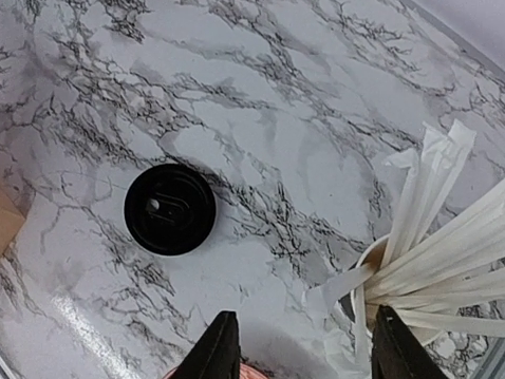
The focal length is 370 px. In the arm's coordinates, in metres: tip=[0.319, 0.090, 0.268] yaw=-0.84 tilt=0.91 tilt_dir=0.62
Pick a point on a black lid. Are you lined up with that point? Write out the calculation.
Black lid: pixel (170, 208)
Where the gripper would land, going straight down: (266, 314)
Gap right in the image ≈ -0.097 m
Gap up in the image ≈ 0.099 m
Image right, in the arm's axes = (cos(yaw), sin(yaw)) = (cos(-0.84), sin(-0.84)) = (0.667, -0.745)
Image up, in the arm's axes = (-sin(yaw), cos(yaw)) = (0.745, 0.667)
Move = gap right × image right + gap up × image up = -0.097 × (0.667, -0.745) + 0.099 × (0.745, 0.667) = (0.009, 0.138) m
Target = tip + move = (0.319, 0.090) + (0.009, 0.138) = (0.328, 0.228) m
Length of the move = √(0.009² + 0.138²) = 0.138 m
Lined up (within 0.02 m)? 0.138 ≥ 0.02, so no
